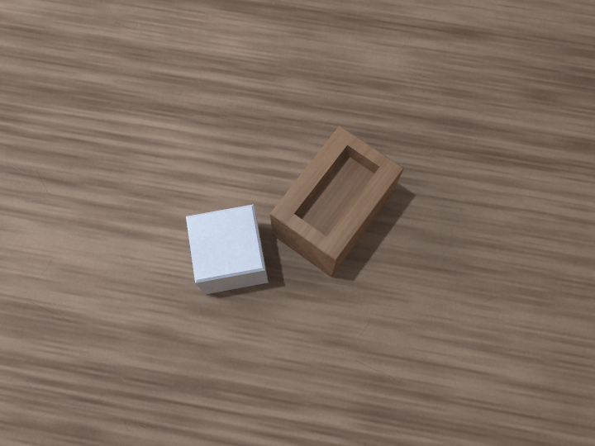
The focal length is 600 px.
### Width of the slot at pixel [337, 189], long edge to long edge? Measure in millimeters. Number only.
20

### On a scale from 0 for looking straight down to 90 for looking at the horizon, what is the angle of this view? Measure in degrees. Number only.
17

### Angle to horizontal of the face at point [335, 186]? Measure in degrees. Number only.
0

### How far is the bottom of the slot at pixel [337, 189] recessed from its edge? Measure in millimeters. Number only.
12

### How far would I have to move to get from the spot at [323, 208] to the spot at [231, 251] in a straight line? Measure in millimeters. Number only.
53

